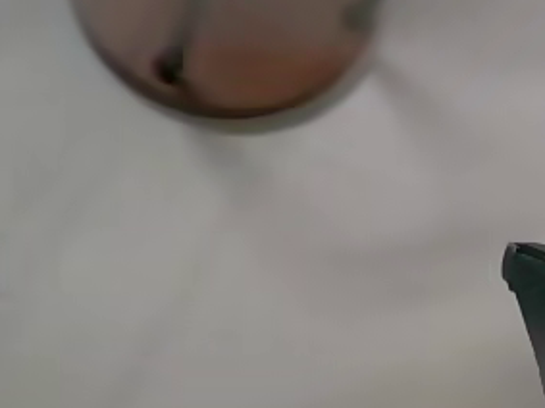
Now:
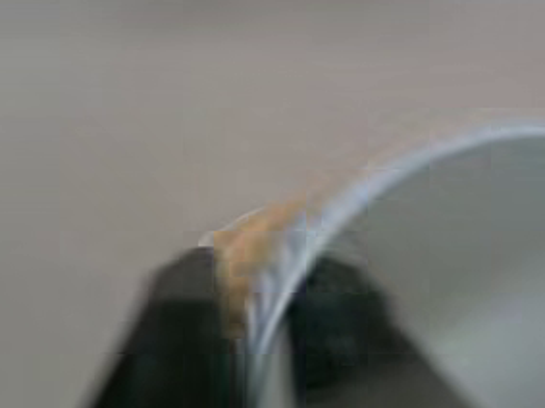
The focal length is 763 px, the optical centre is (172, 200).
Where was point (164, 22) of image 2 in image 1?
[412, 309]
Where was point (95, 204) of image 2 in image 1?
out of view
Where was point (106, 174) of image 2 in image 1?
out of view
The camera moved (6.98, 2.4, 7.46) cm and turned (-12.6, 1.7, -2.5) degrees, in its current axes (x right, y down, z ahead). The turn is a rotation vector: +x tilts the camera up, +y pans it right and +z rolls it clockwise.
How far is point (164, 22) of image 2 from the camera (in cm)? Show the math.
Match in image 1: (412, 309)
Lens distortion: small
With the camera's turn undone = (412, 309) rotated by (12.6, -1.7, 2.5) degrees = (384, 150)
Disparity in x = 384 − 164 = 220 px
Pixels from centre = 384 − 172 = 212 px
Depth = (focal length × move right − pixels from centre × move ahead) / disparity = (763 × 6.98 − 212 × 7.46) / 220 = (5325.74 − 1581.52) / 220 = 3744.22 / 220 = 17.0 cm
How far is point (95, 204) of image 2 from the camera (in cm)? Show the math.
Match in image 1: out of view, so can't triangulate
Depth ≈ 16.7 cm
